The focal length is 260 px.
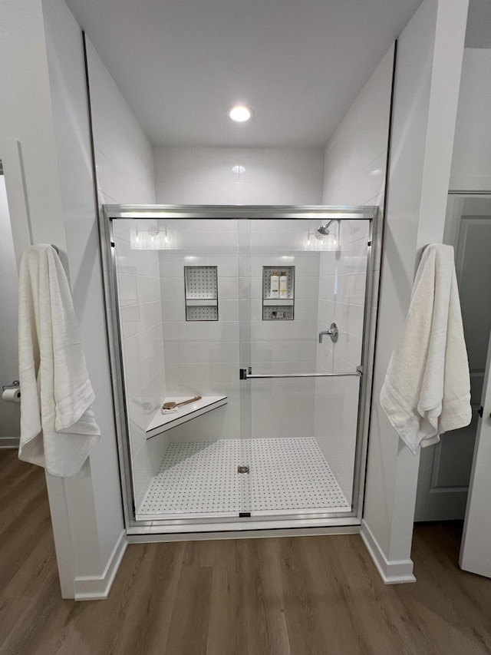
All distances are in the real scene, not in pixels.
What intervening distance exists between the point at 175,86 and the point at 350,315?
68.3 inches

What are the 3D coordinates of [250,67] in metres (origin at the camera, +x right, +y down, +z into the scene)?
(0.03, -1.38, 1.37)

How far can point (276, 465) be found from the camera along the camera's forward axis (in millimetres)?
2096

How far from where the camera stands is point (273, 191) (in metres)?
2.25

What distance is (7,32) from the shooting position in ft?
3.00

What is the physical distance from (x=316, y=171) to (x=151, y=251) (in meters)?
1.59

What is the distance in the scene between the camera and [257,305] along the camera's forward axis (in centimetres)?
199

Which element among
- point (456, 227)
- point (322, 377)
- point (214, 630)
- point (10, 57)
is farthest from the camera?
point (322, 377)

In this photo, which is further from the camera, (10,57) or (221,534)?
(221,534)

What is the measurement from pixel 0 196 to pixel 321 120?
256 cm

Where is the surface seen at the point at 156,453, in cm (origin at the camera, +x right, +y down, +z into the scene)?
(-72, 102, 207)

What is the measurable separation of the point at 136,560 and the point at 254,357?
136cm

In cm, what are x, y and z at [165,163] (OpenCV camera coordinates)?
(-69, -141, 220)

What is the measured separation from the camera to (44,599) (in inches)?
48.5

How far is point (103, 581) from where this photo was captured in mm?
1236

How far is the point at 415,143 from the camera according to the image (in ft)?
3.61

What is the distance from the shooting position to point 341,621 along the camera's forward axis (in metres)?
1.14

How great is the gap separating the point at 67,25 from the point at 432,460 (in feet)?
9.19

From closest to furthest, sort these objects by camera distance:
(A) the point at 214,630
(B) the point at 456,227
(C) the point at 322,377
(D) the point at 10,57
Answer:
(D) the point at 10,57
(A) the point at 214,630
(B) the point at 456,227
(C) the point at 322,377

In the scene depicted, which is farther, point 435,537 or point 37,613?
point 435,537

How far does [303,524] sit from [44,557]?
1491 mm

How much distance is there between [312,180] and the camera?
2.26m

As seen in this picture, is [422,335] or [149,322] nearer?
[422,335]
